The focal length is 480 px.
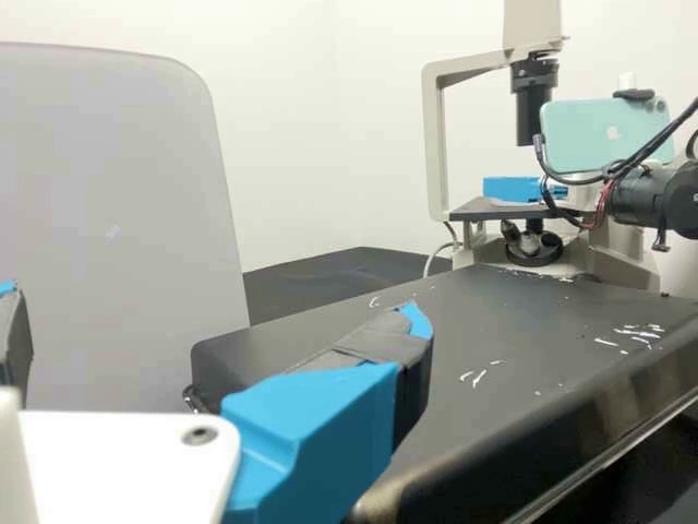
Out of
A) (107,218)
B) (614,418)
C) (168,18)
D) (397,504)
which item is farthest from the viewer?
(168,18)

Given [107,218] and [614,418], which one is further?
[107,218]

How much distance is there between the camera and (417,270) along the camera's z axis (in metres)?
1.043

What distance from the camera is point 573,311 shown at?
0.401 meters

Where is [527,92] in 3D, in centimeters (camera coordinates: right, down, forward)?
(22.5, -21.3, 61.3)

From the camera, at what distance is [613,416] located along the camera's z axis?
295 millimetres

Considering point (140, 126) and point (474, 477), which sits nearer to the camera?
point (474, 477)

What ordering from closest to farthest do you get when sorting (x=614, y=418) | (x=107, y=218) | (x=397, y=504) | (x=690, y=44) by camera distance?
(x=397, y=504), (x=614, y=418), (x=107, y=218), (x=690, y=44)

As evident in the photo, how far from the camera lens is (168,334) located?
416mm

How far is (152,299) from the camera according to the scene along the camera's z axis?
407 mm

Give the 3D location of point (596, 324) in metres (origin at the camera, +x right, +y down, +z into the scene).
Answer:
(0.189, 0.046, 0.373)

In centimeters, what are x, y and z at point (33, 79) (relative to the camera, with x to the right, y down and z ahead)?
(-22.2, -13.1, 35.2)

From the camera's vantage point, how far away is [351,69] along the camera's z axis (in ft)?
4.265

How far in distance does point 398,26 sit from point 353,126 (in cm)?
27.0

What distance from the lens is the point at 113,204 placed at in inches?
15.25

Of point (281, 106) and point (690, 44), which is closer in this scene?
point (690, 44)

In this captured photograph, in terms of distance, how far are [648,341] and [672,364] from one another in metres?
0.019

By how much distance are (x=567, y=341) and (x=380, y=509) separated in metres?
0.204

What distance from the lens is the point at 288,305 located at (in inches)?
35.64

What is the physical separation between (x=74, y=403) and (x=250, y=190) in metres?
0.878

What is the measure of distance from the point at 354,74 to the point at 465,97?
35.0 cm

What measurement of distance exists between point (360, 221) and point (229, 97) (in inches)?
18.67

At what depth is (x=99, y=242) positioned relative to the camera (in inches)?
15.03
